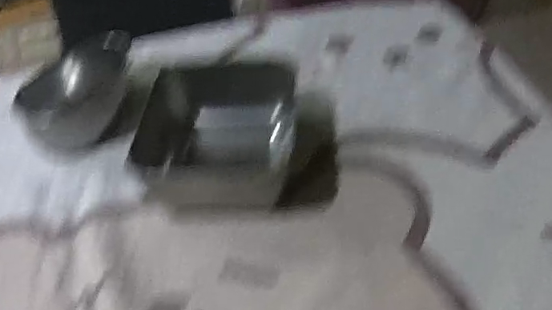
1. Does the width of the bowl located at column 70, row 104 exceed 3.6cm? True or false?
true
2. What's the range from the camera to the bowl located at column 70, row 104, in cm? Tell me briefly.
41.5cm or so.
